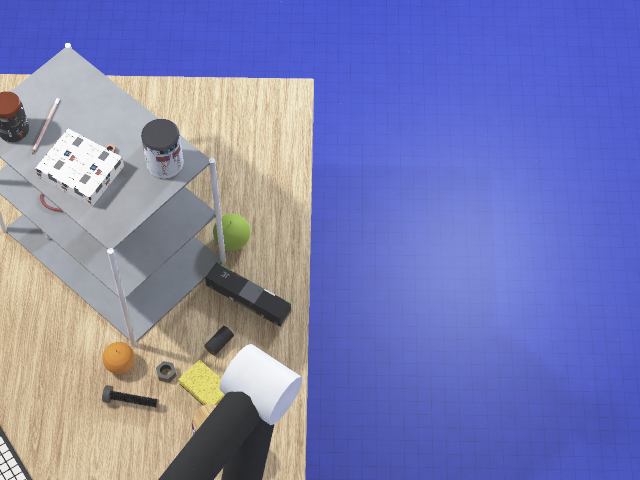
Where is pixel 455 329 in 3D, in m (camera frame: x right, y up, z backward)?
(0.362, -0.239, -3.868)

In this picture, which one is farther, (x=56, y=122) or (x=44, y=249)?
(x=44, y=249)

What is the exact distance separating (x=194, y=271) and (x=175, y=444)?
1.348ft

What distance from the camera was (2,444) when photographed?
9.958 feet

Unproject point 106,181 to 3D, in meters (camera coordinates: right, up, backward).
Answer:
(-0.420, 0.115, -2.847)

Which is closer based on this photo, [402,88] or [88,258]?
[88,258]

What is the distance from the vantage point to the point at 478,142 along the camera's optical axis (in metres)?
4.160

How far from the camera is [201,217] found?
3.075 m

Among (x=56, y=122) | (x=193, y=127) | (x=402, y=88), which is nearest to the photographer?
(x=56, y=122)

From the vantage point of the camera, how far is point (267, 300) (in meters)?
3.174

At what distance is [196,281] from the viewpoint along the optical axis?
3235mm

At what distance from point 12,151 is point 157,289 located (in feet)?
1.639

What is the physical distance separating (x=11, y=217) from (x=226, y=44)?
1.216 m

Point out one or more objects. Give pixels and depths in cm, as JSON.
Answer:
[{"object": "battery", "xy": [219, 340], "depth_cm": 313.6}, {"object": "sponge", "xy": [202, 384], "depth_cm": 309.1}]

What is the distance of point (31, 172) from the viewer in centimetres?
288.2

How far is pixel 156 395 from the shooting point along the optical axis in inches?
122.30

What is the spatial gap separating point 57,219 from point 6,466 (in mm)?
527

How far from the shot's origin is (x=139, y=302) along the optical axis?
3.209 m
